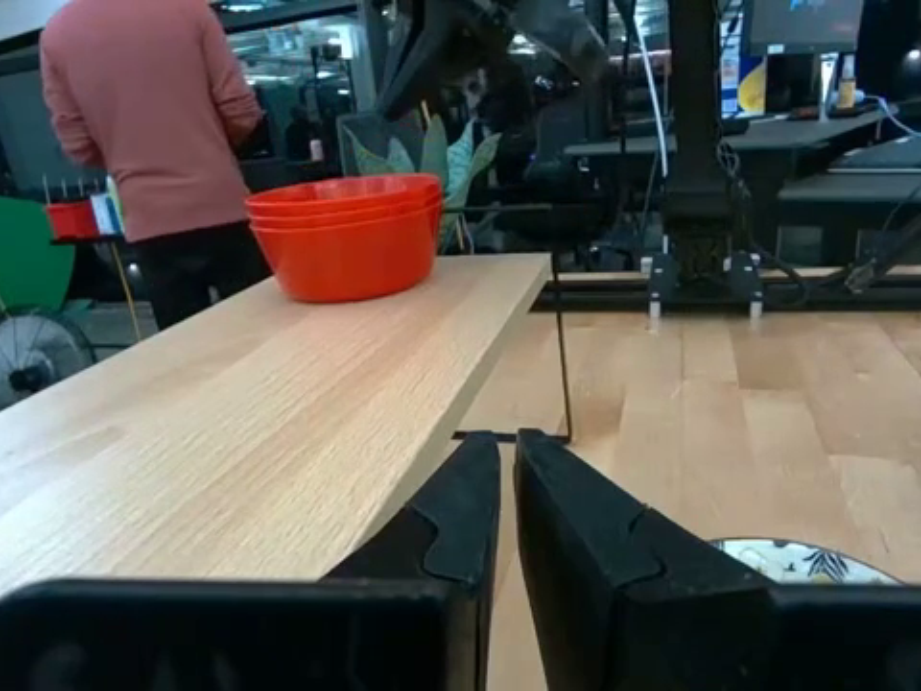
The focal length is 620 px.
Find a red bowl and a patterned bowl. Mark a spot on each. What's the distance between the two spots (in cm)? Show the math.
Red bowl: at (350, 262), depth ≈ 35.5 cm
Patterned bowl: at (797, 563), depth ≈ 27.1 cm
Offset across the image ≈ 25.4 cm
Depth offset = 35.5 − 27.1 = 8.4 cm
Distance = √(offset across the image² + depth offset²) = √(25.4² + 8.4²) = 26.8 cm
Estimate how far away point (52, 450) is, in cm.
23.8
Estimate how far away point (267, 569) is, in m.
0.158
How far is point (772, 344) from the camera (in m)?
0.622
